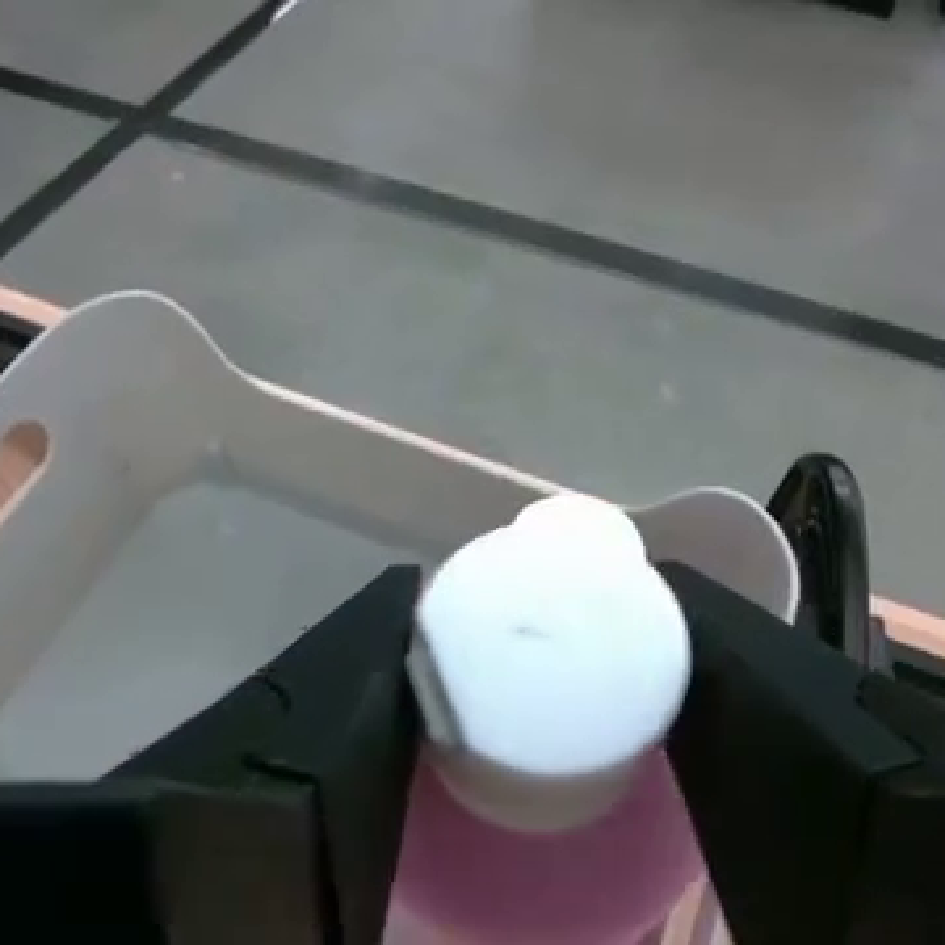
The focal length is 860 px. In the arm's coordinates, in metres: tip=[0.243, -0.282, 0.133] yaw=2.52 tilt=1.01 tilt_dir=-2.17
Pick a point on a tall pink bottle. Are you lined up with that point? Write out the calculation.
Tall pink bottle: pixel (539, 786)
Spot straight below the gripper: (553, 610)
Offset right in the picture ≈ -0.003 m
Offset up in the picture ≈ -0.027 m
Picture right, in the arm's axes = (cos(yaw), sin(yaw)) = (cos(2.52), sin(2.52)) = (-0.813, 0.582)
Picture up, in the arm's axes = (-sin(yaw), cos(yaw)) = (-0.582, -0.813)
Move = offset right · picture right + offset up · picture up = -0.003 · (-0.813, 0.582) + (-0.027) · (-0.582, -0.813) = (0.018, 0.020) m
Goal = tip + move = (0.243, -0.282) + (0.018, 0.020) = (0.261, -0.262) m
Distance to move = √(0.018² + 0.020²) = 0.027 m
Lined up (within 0.02 m)? 0.027 ≥ 0.02, so no
